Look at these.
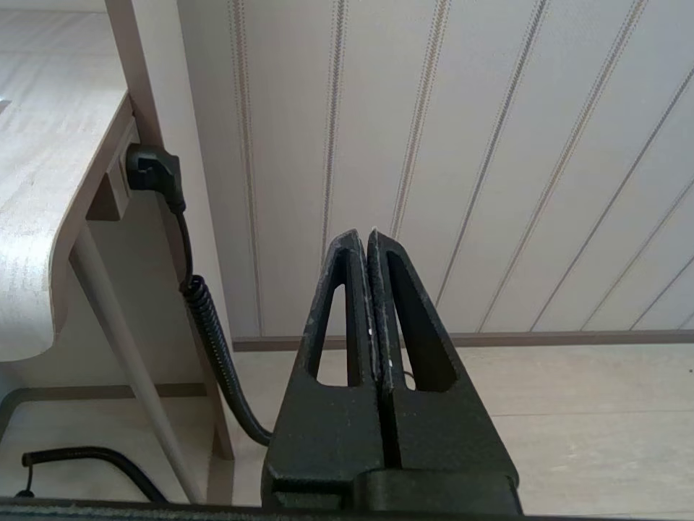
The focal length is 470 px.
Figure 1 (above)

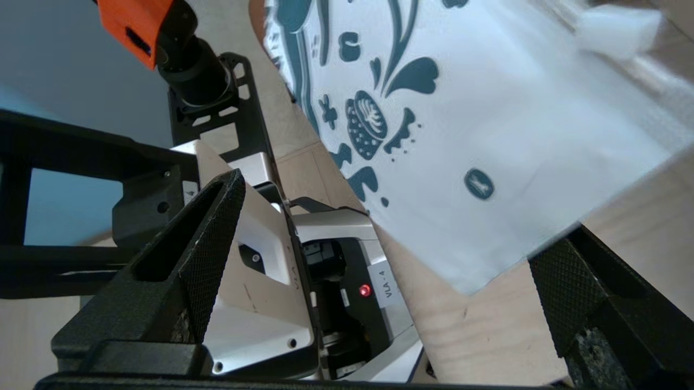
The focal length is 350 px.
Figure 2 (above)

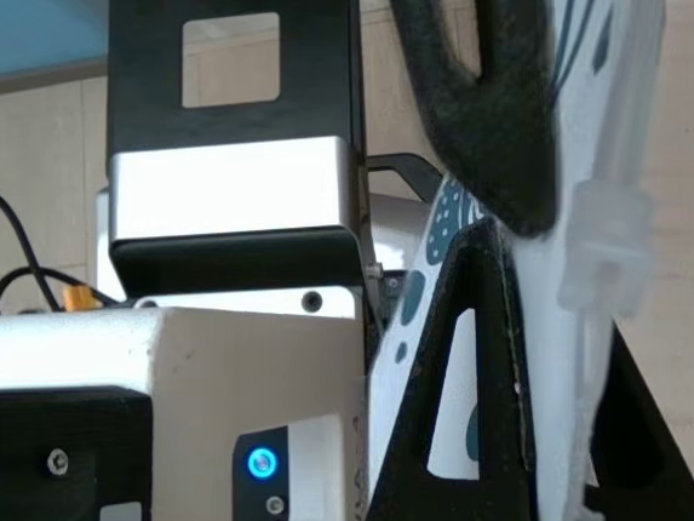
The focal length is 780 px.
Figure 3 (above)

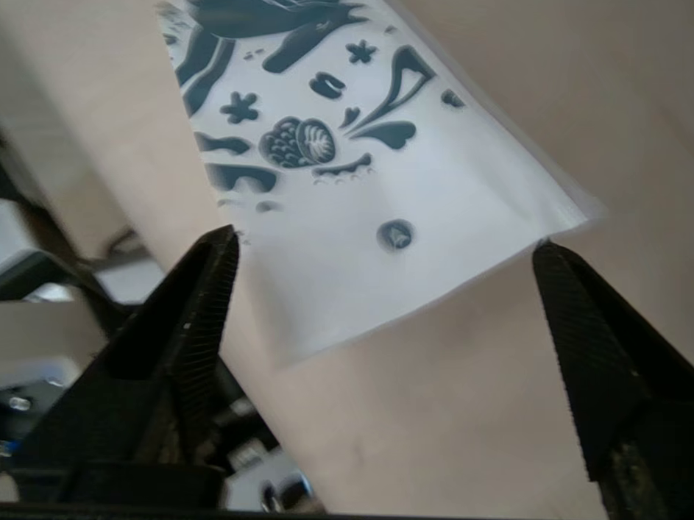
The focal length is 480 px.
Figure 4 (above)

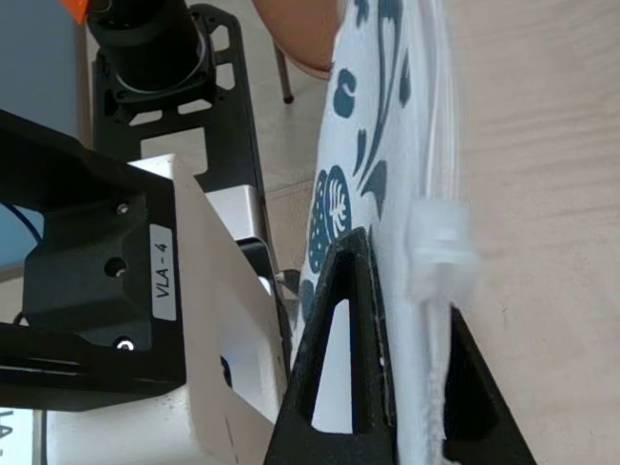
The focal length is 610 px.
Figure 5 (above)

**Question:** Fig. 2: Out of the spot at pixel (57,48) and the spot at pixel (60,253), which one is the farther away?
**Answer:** The spot at pixel (57,48) is further.

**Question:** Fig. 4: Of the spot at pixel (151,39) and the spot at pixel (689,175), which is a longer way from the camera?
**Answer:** That would be the spot at pixel (151,39).

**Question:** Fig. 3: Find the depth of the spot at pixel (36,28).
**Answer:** Approximately 125.5 cm.

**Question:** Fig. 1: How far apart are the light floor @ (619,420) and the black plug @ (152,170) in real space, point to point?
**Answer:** roughly 102.8 cm

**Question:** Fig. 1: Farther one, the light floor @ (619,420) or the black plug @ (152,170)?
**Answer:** The more distant is the light floor.

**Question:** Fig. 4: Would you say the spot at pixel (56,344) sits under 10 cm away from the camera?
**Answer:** no

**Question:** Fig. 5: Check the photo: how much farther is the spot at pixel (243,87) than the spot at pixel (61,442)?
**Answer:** 37.8 cm behind.

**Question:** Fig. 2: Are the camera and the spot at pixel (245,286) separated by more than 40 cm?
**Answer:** no

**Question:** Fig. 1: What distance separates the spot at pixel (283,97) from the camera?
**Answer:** Estimated at 65.3 cm.

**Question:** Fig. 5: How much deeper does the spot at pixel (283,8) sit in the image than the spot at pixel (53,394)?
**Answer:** About 73.0 cm further away.

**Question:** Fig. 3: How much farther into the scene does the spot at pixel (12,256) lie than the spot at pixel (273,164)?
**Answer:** 91.8 cm more distance.

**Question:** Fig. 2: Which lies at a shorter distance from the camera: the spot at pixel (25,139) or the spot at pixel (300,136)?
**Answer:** The spot at pixel (25,139), it seems.

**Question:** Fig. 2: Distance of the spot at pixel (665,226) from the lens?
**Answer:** Close to 28.9 cm.

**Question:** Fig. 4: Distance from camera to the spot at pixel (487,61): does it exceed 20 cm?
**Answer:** yes

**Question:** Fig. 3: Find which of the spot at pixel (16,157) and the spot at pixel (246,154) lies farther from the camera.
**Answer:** The spot at pixel (16,157), by depth.

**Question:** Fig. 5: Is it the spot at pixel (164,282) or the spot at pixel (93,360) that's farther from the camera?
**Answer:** My answer is the spot at pixel (164,282).

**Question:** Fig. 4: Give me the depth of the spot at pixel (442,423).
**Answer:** It's 23.2 cm away.

